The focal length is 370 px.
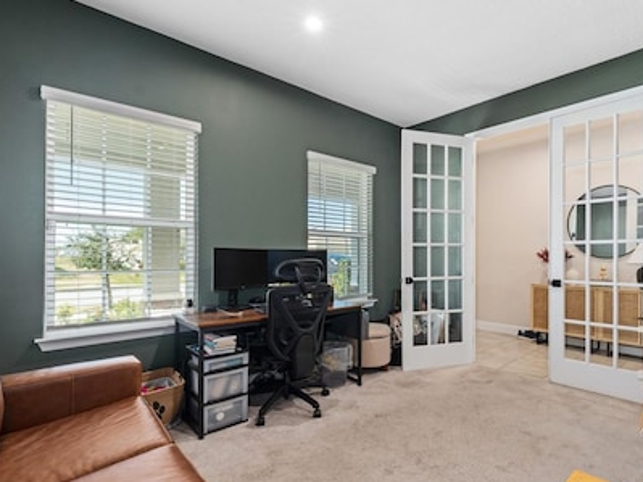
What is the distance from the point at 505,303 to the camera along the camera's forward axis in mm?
5062

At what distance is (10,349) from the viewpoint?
7.98ft

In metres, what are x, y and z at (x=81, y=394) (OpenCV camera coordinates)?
(-1.04, 0.69, 1.80)

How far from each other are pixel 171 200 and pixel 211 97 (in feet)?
2.93

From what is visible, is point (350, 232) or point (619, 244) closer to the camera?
point (619, 244)

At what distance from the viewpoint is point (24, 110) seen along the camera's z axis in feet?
8.31

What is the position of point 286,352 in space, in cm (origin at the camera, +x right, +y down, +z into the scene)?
(-22, 80, 266)

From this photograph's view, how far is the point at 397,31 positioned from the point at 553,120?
167 cm

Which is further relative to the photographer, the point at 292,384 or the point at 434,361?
the point at 434,361

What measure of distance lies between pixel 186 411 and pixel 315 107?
286 centimetres

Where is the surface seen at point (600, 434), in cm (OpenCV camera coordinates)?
(176, 122, 201)

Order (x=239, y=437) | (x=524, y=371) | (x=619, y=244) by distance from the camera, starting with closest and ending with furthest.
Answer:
(x=239, y=437)
(x=619, y=244)
(x=524, y=371)

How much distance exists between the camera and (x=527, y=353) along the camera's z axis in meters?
3.90

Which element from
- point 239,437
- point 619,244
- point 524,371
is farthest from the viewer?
point 524,371

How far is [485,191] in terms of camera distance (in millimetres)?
5400

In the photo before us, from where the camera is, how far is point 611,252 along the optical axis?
10.1ft

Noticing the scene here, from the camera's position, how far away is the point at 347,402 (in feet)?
9.26

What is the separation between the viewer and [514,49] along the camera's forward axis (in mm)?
2783

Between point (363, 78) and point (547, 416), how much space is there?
3130mm

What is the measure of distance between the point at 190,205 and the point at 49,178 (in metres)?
0.82

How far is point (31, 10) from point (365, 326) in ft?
10.5

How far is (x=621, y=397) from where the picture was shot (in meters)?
2.53

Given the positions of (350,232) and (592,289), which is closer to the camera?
(592,289)
